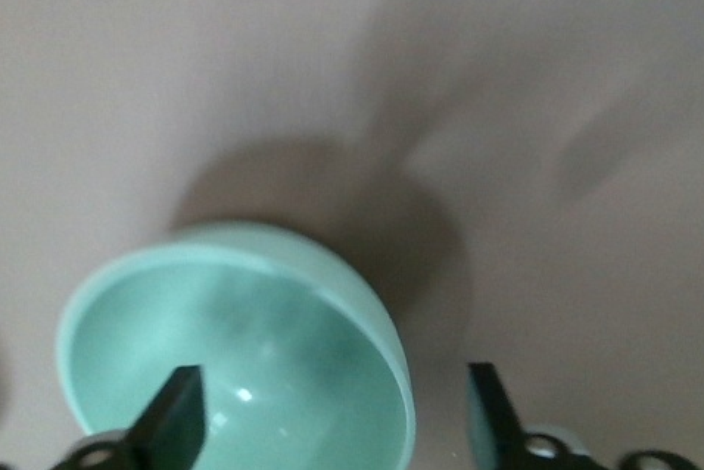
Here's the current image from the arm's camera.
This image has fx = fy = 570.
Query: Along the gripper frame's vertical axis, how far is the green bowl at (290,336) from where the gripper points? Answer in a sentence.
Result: You'd move 2.3cm down.
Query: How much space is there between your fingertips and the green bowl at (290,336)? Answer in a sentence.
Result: The gap is 9.5cm.
